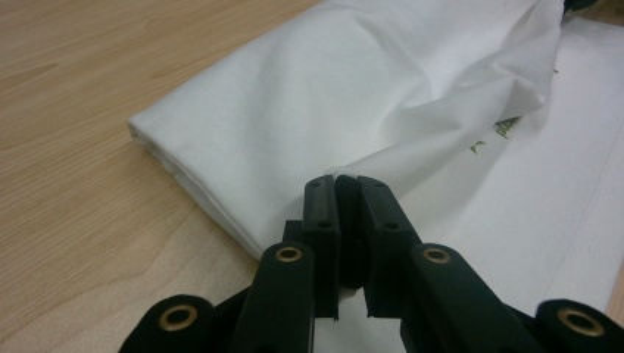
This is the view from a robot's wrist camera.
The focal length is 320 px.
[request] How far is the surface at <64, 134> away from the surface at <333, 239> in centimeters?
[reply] 16.8
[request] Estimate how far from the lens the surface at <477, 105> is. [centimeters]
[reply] 16.2
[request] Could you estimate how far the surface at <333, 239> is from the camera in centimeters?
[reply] 7.4
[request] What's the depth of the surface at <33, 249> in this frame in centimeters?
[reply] 12.8
